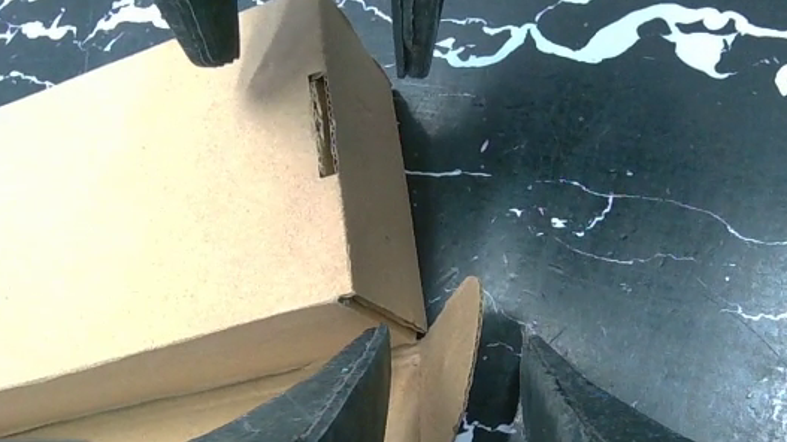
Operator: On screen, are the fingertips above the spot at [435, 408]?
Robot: yes
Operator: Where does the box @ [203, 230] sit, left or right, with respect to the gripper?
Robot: left
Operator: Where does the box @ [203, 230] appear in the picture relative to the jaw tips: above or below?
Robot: above
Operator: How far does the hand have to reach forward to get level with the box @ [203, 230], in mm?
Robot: 21 millimetres
